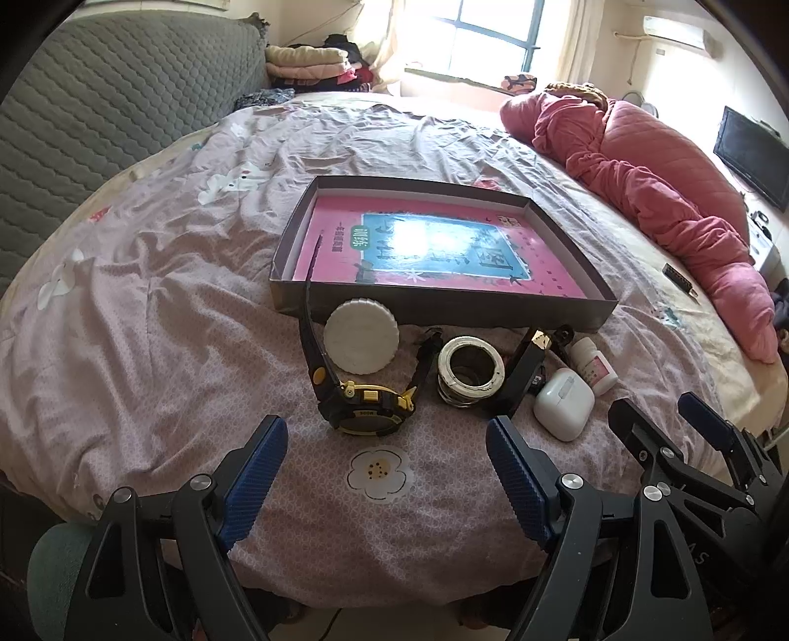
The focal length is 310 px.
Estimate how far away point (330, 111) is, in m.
0.731
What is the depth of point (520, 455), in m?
0.084
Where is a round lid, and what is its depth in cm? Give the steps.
Pixel: (360, 335)
Opposite edges: (360, 299), (360, 373)
Size in pixels = 373 − 299 = 74 px
Real size ≈ 4.9 cm
Depth = focal length × real size ÷ size in pixels = 310 × 4.9 ÷ 74 = 20.5 cm
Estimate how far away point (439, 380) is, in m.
0.189
